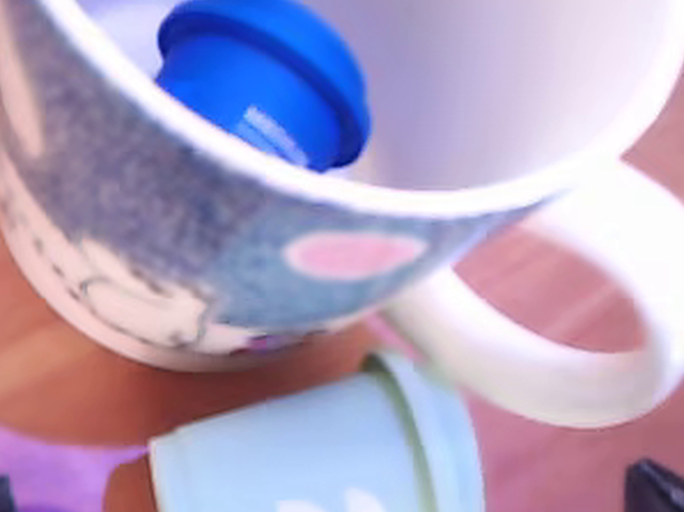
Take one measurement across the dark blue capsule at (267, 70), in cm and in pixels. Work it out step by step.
Real size ~ 3.5 cm
Edges: (170, 13), (370, 130)
Apparent size = sqrt((370 - 170)**2 + (130 - 13)**2) = 232 px
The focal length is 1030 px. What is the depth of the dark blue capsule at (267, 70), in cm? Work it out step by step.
Depth = focal length * real size / apparent size = 1030 * 3.5 / 232 = 15.5 cm
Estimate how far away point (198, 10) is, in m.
0.15
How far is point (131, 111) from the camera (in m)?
0.10
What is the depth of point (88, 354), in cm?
16.6
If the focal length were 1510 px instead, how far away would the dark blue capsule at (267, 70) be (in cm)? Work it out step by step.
Depth = focal length * real size / apparent size = 1510 * 3.5 / 232 = 22.8 cm
